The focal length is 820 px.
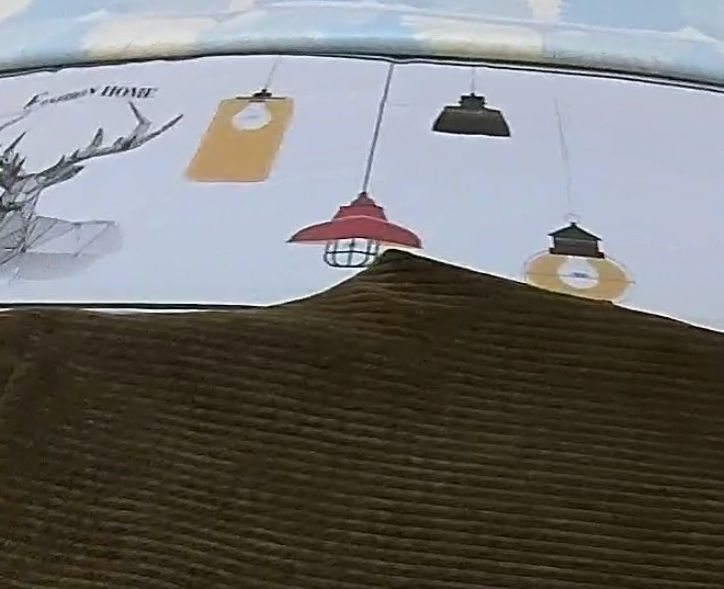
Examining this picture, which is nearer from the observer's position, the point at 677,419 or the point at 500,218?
the point at 677,419

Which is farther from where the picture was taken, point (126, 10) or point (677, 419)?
point (126, 10)

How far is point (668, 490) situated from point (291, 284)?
0.244m

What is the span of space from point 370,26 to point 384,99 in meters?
0.134

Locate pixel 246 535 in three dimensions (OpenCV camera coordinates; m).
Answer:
(-0.051, 0.102, 0.340)

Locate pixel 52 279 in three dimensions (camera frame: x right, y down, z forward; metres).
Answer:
(-0.198, -0.017, 0.504)

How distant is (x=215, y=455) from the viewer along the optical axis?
37.0cm

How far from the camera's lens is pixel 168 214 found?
1.789 ft

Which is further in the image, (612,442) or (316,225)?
(316,225)

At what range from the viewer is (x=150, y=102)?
66.4 cm

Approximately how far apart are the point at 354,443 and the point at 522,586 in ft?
0.338

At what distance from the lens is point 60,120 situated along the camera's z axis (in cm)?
65.7

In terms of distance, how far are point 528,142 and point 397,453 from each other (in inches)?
12.46

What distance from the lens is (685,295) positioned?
473mm

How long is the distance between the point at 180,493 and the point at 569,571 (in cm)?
17.4

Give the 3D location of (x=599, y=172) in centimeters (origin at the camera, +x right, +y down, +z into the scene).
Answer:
(16.7, -9.2, 57.1)

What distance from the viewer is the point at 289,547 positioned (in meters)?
0.337

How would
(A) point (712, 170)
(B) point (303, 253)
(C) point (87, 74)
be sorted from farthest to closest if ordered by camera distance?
(C) point (87, 74) → (A) point (712, 170) → (B) point (303, 253)

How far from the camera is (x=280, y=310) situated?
43.3 centimetres

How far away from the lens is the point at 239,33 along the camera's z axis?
0.747 m

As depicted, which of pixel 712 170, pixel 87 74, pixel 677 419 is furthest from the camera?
pixel 87 74

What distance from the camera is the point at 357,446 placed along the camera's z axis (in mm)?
375

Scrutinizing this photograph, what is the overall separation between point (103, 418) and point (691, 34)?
2.202 ft
